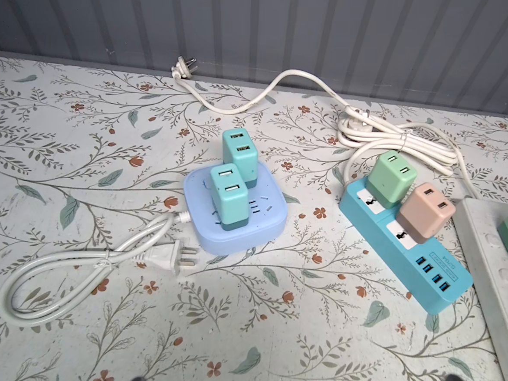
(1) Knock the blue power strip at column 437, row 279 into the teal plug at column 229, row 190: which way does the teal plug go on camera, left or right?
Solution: left
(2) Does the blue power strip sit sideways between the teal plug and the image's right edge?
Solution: yes
